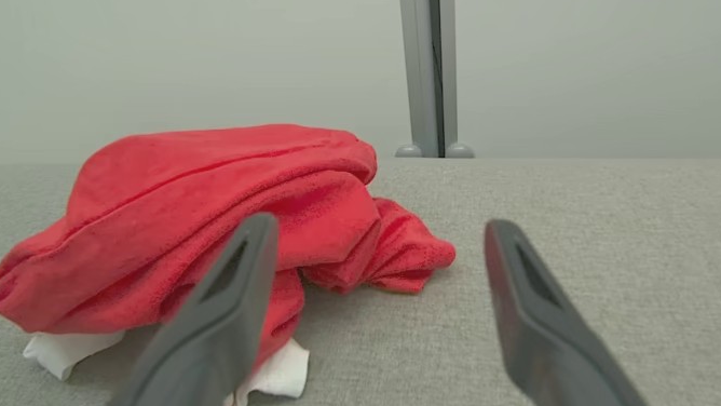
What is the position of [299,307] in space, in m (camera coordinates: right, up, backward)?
(-0.026, -0.045, -0.231)

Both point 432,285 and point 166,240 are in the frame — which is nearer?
point 166,240

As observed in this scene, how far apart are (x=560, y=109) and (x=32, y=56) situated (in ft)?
2.540

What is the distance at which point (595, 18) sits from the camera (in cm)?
59.4

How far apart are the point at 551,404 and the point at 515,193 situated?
29.6 cm

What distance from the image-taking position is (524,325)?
0.265 ft

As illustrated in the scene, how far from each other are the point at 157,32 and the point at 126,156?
1.982ft

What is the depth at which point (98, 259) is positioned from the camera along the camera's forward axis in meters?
0.197

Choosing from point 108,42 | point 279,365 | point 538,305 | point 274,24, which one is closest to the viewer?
point 538,305

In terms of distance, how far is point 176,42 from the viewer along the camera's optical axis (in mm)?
745

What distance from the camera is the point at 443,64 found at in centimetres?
67.8

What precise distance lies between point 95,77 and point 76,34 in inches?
2.55

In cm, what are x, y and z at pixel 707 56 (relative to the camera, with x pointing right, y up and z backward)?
(39.9, 16.9, -58.2)

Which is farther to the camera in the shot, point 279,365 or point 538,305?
point 279,365

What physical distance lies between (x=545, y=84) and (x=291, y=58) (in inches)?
13.09

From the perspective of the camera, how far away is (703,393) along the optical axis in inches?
7.94

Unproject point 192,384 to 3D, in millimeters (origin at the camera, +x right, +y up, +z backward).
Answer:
(-22, -24, -71)

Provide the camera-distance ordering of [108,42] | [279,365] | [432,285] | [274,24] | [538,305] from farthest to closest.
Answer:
1. [108,42]
2. [274,24]
3. [432,285]
4. [279,365]
5. [538,305]

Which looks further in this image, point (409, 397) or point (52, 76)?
point (52, 76)

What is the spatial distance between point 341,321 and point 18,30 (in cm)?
79.6

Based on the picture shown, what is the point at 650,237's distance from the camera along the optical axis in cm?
29.4

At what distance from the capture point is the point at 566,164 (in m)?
0.392

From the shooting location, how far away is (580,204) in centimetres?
33.7
